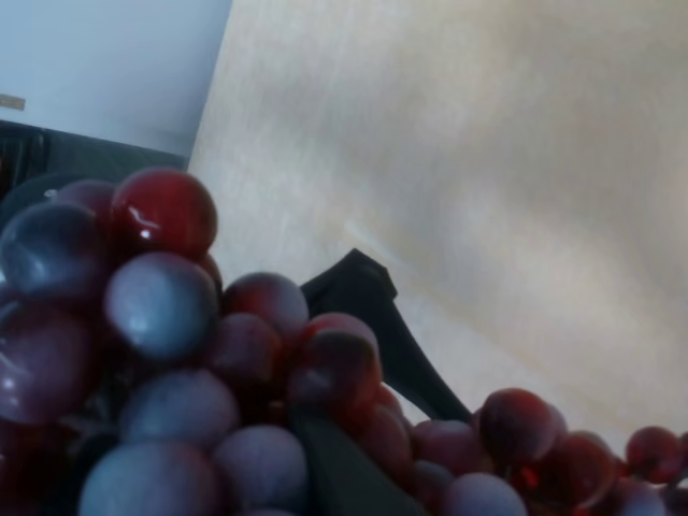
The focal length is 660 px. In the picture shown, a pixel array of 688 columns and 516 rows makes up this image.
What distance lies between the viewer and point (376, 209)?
1.418ft

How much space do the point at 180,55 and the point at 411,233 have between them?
283mm

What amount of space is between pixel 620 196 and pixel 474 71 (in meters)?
0.111

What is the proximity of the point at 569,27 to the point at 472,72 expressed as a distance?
59 mm

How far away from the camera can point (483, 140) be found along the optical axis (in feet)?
1.208

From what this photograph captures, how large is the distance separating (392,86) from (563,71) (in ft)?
0.382

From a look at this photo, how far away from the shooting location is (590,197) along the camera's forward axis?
1.063ft

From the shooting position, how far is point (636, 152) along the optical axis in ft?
1.002

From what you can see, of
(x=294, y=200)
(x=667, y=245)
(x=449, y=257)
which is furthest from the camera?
(x=294, y=200)

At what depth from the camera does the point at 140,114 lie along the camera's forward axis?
22.63 inches

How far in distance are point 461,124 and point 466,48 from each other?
0.041m

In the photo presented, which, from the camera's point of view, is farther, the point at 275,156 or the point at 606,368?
the point at 275,156

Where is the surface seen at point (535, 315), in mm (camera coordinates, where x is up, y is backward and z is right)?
(-23, -351, 98)

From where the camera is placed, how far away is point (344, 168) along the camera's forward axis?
0.452m

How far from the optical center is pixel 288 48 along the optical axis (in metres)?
0.486

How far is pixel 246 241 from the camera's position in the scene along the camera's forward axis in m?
0.544

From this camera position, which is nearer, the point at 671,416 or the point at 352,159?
the point at 671,416

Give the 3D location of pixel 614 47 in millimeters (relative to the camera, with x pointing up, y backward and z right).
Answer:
(105, -311, 123)

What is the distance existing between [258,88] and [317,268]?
15.2 cm

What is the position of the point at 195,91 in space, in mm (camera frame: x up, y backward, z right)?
(158, -584, -137)

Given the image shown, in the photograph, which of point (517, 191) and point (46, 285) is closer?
point (46, 285)

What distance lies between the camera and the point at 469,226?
379 millimetres

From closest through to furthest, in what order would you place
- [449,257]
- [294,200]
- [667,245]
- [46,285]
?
[46,285], [667,245], [449,257], [294,200]
